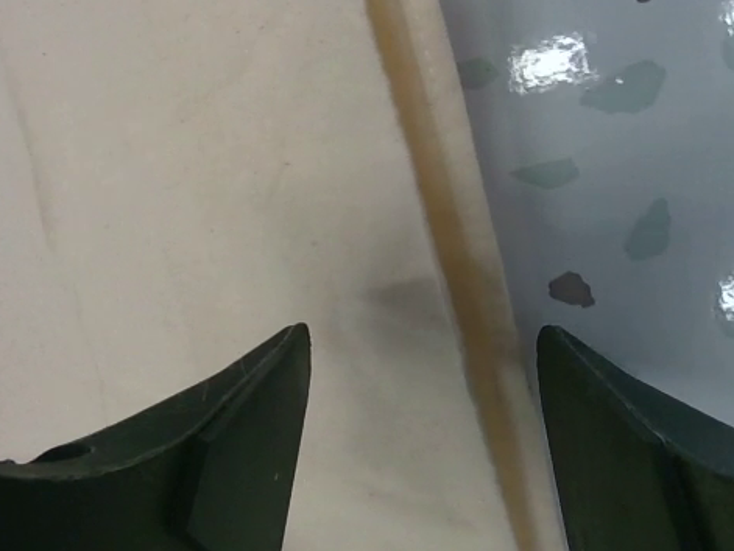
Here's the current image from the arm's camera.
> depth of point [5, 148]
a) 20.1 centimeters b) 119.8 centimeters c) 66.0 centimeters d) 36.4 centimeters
a
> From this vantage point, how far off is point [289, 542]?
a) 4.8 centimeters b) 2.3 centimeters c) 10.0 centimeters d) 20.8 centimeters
d
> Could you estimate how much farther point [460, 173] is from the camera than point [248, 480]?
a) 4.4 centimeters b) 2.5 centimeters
a
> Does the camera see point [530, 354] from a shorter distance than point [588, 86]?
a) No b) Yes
a
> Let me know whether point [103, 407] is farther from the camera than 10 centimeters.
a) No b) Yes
b
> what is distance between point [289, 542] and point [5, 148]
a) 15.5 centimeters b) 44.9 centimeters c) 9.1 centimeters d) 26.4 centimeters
a
